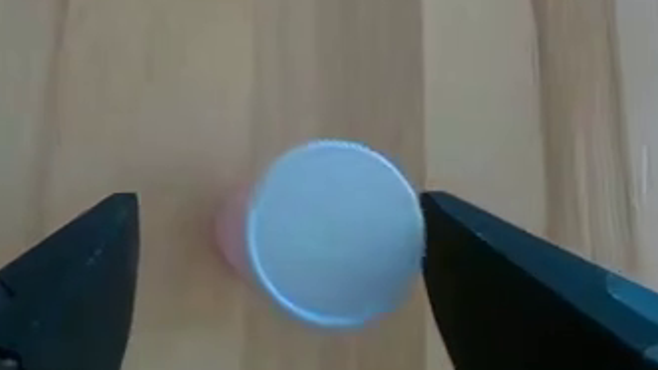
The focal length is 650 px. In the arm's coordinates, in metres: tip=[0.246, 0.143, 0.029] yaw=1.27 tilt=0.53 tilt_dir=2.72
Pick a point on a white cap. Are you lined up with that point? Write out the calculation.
White cap: at (336, 233)
Where the gripper would land: (298, 234)
Offset right in the image: about 0.005 m
Offset up in the image: about 0.001 m
Image right, in the arm's axes = (cos(yaw), sin(yaw)) = (cos(1.27), sin(1.27)) = (0.296, 0.955)
Image up, in the arm's axes = (-sin(yaw), cos(yaw)) = (-0.955, 0.296)
Move = offset right * image right + offset up * image up = 0.005 * (0.296, 0.955) + 0.001 * (-0.955, 0.296) = (0.001, 0.005) m
Goal = tip + move = (0.246, 0.143) + (0.001, 0.005) = (0.247, 0.148) m
Length of the move = sqrt(0.001^2 + 0.005^2) = 0.005 m
Lined up (within 0.02 m)? 0.005 < 0.02, so yes
